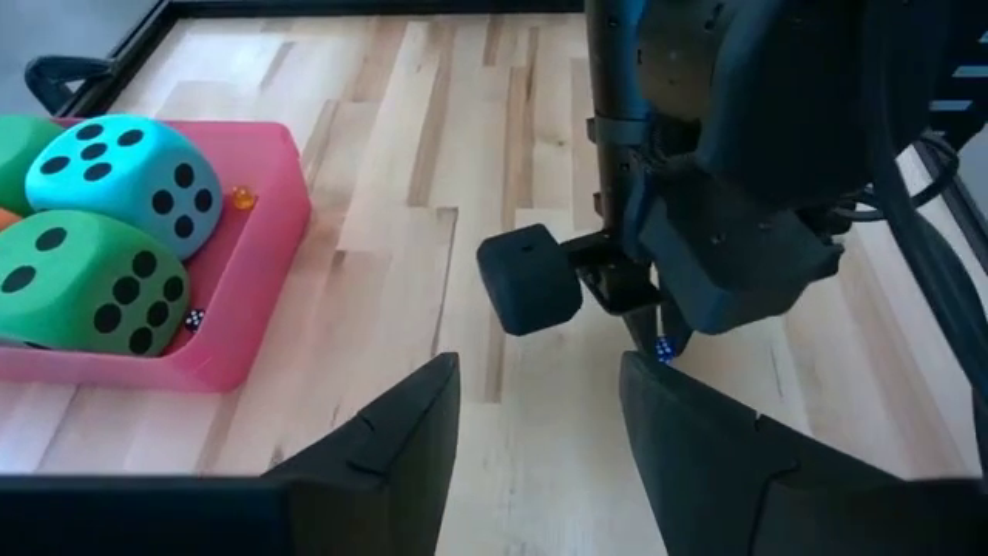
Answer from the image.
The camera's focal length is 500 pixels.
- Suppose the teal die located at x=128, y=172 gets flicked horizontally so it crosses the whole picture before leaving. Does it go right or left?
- right
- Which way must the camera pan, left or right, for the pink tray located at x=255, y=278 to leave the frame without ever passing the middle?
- right
